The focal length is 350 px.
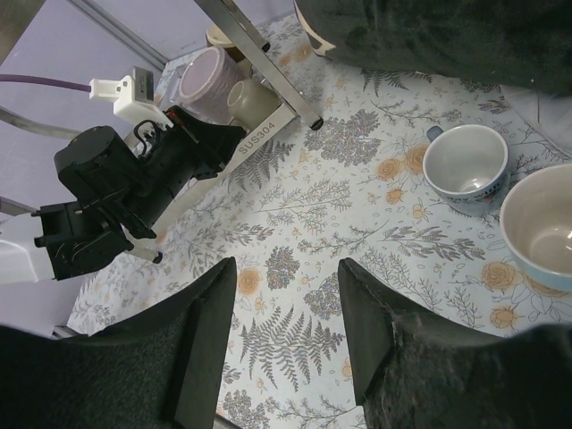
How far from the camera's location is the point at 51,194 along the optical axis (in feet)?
2.555

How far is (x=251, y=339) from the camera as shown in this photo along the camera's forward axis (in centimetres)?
47.6

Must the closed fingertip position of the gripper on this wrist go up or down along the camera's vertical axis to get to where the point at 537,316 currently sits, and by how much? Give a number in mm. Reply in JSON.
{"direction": "down", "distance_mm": 69}

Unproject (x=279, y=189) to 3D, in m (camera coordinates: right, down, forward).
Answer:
(-0.015, -0.046, 0.540)

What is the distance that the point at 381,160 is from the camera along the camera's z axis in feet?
1.485

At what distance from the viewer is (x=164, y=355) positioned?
6.5 cm

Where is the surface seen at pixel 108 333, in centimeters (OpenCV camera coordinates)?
(-3.6, 2.3, 6.9)

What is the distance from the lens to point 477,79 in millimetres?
341

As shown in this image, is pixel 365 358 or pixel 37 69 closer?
pixel 365 358

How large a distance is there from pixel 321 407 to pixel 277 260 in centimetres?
19.3

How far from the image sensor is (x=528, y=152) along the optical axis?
14.03 inches

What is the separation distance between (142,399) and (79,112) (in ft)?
3.067

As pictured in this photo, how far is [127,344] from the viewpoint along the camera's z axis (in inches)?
2.09

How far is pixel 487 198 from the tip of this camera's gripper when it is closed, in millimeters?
233

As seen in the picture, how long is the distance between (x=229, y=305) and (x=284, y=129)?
0.485 m

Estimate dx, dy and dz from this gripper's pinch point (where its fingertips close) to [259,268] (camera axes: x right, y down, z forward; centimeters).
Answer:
(-4.2, 5.4, 36.0)

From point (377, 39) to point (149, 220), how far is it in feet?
1.038

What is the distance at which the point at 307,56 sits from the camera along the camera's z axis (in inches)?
23.90

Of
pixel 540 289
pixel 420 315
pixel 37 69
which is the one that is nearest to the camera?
pixel 420 315

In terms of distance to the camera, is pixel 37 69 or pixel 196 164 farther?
pixel 37 69

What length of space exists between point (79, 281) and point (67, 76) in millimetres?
479

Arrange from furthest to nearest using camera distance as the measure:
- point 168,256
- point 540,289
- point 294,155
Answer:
point 168,256 → point 294,155 → point 540,289

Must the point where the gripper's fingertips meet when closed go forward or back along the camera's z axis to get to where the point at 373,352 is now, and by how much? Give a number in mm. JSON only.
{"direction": "back", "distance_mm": 60}

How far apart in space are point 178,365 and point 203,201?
0.585 metres

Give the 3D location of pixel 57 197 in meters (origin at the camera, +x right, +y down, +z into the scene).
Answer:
(-0.527, -0.049, 0.789)

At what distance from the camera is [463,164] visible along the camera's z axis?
1.127 ft

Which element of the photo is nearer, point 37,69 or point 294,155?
point 294,155
